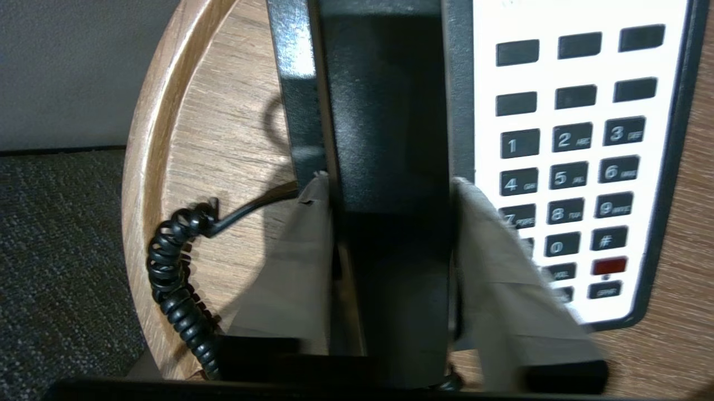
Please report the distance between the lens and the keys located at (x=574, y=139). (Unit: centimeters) 15.7 cm
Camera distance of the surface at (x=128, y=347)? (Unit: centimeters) 36.7 cm
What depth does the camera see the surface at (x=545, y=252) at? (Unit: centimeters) 17.3 cm
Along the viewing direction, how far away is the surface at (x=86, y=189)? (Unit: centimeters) 45.3 cm
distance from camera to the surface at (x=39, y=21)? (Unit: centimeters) 24.5 cm
